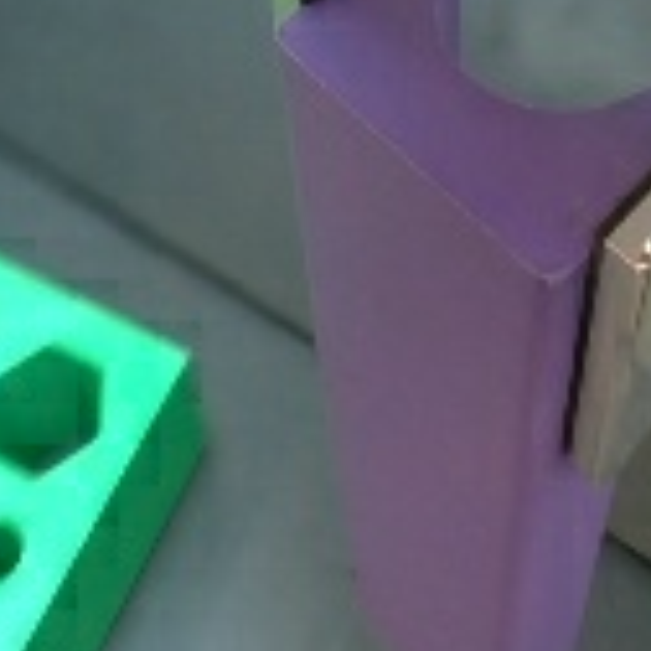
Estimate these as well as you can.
Q1. Taking the surface at (395, 369) as the reference, how far behind it is the surface at (214, 467) in depth? A rough figure will do.
A1. Roughly 24 centimeters.

Q2. Can you tell how far the surface at (100, 59) is from the camera? A rough figure will do.
A2. Somewhere near 47 centimeters.

Q3. What's the z-distance of the surface at (193, 302) from the camera? A rough figure will do.
A3. Close to 45 centimeters.

Q4. Could you estimate how far the surface at (405, 601) is from the camera? A rough figure will do.
A4. The depth is 20 centimeters.

Q5. Is the surface at (23, 390) less than 50 centimeters out from the lens? Write 1 for yes and 0 for no.
A5. 1

